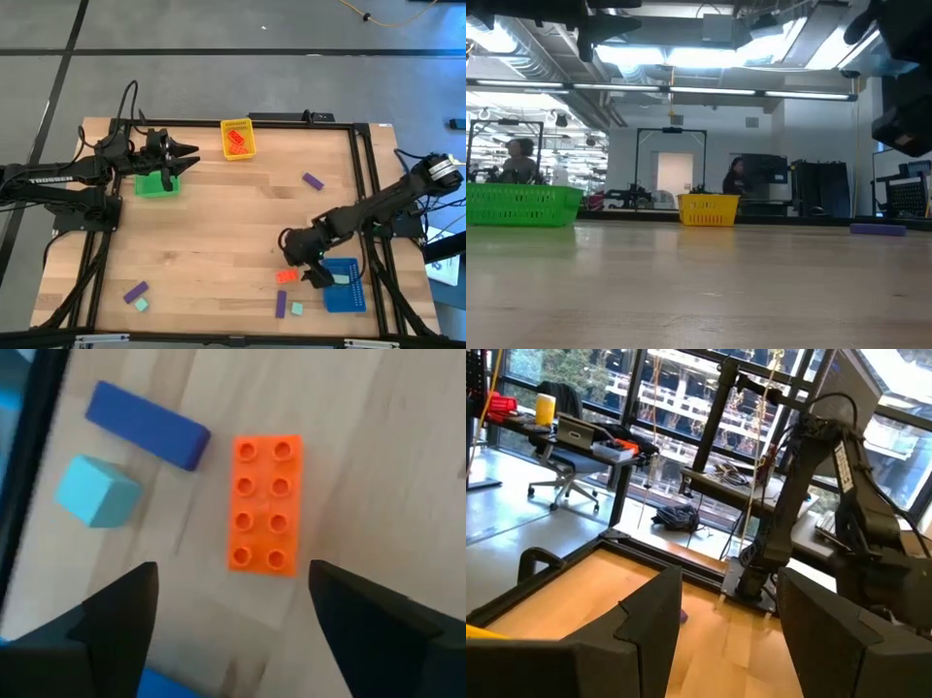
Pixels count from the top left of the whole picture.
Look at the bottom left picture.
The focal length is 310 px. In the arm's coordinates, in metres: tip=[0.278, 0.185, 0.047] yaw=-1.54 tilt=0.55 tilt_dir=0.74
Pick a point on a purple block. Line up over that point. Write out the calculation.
Purple block: pixel (148, 424)
Where the gripper would land: (255, 566)
Error right in the picture ≈ -0.061 m
Error up in the picture ≈ 0.074 m
Picture right, in the arm's axes = (cos(yaw), sin(yaw)) = (cos(-1.54), sin(-1.54)) = (0.031, -1.000)
Picture up, in the arm's axes = (-sin(yaw), cos(yaw)) = (1.000, 0.031)
Move = error right × picture right + error up × picture up = -0.061 × (0.031, -1.000) + 0.074 × (1.000, 0.031) = (0.072, 0.063) m
Goal = tip + move = (0.278, 0.185) + (0.072, 0.063) = (0.350, 0.248) m
Distance to move = √(0.072² + 0.063²) = 0.096 m
Lined up to begin with (within 0.02 m)? 0.096 ≥ 0.02, so no
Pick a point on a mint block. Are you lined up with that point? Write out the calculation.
Mint block: pixel (98, 491)
Where the gripper would land: (255, 566)
Error right in the picture ≈ -0.083 m
Error up in the picture ≈ 0.037 m
Picture right, in the arm's axes = (cos(yaw), sin(yaw)) = (cos(-1.54), sin(-1.54)) = (0.031, -1.000)
Picture up, in the arm's axes = (-sin(yaw), cos(yaw)) = (1.000, 0.031)
Move = error right × picture right + error up × picture up = -0.083 × (0.031, -1.000) + 0.037 × (1.000, 0.031) = (0.034, 0.084) m
Goal = tip + move = (0.278, 0.185) + (0.034, 0.084) = (0.312, 0.269) m
Distance to move = √(0.034² + 0.084²) = 0.091 m
Lined up (within 0.02 m)? 0.091 ≥ 0.02, so no
